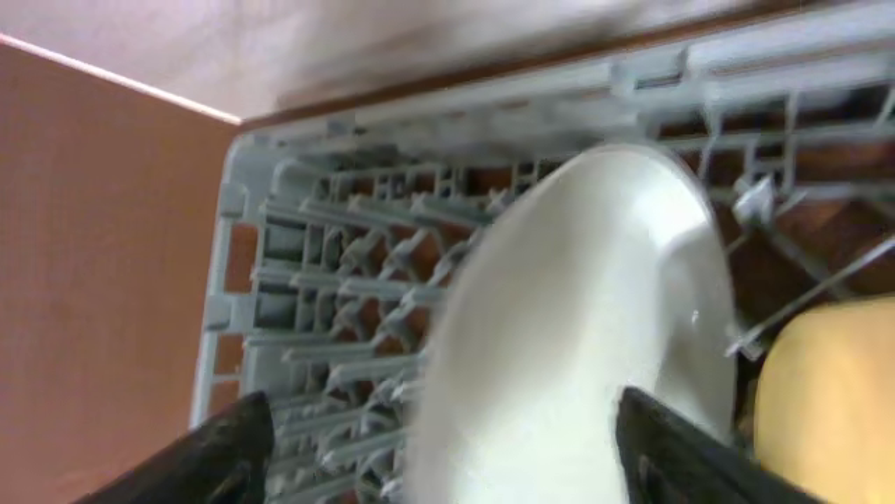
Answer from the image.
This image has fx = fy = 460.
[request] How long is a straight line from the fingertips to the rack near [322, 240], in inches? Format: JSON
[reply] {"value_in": 13.8}
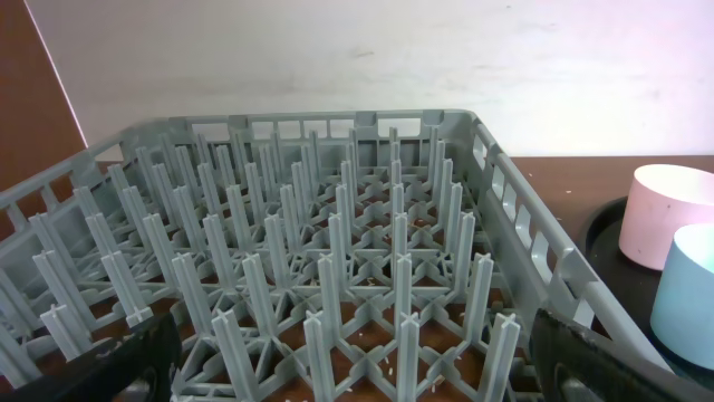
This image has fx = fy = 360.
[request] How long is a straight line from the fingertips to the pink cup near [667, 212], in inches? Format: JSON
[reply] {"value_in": 13.9}
